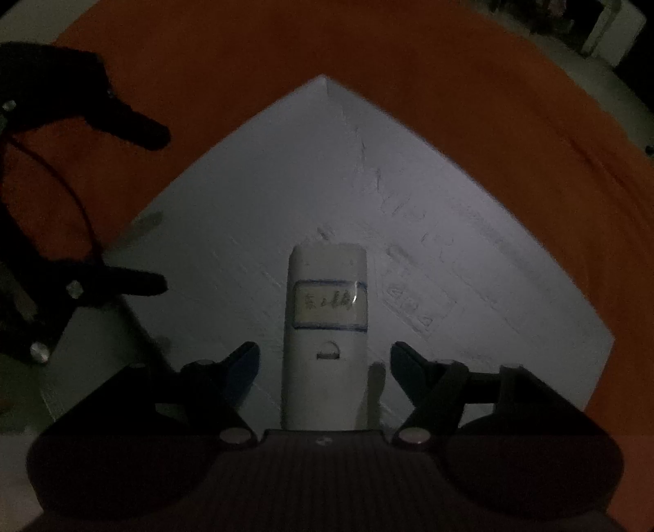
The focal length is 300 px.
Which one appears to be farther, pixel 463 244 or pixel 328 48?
pixel 328 48

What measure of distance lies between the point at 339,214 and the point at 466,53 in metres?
0.38

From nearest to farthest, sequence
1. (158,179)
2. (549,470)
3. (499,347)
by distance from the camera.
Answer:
(549,470)
(499,347)
(158,179)

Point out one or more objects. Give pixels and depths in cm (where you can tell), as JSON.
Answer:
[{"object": "white remote", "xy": [324, 336]}, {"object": "orange cloth", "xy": [470, 82], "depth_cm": 31.3}, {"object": "white board", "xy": [228, 229]}]

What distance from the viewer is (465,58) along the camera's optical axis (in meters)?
0.33

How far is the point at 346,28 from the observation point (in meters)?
0.34

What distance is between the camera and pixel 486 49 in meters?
0.34

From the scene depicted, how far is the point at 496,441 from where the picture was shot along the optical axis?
0.05m

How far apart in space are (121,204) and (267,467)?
1.058 ft

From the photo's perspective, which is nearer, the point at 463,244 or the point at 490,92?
the point at 463,244

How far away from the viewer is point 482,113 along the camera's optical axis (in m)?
0.30

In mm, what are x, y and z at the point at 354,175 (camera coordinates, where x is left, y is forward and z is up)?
(-17, 230, 86)

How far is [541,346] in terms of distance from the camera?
7.58 inches

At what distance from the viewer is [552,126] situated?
29.9 cm

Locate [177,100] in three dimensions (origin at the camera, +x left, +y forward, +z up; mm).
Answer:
(197, 295, 231)

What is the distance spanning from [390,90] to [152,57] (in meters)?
0.39

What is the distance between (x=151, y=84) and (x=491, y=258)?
47.5cm

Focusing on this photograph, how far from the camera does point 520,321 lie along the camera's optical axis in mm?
199
